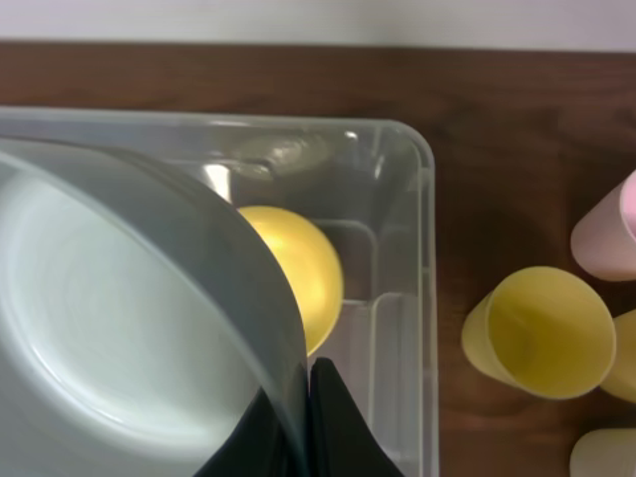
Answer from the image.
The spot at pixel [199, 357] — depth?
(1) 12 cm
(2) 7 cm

1

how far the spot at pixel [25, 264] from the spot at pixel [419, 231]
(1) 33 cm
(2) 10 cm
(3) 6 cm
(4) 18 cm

4

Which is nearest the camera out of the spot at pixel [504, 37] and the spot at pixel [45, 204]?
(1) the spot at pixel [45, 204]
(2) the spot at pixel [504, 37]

1

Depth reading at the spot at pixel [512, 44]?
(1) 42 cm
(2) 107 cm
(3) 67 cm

1

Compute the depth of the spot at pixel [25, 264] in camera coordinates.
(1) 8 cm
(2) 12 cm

2

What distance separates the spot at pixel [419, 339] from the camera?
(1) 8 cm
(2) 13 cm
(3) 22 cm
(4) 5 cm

3

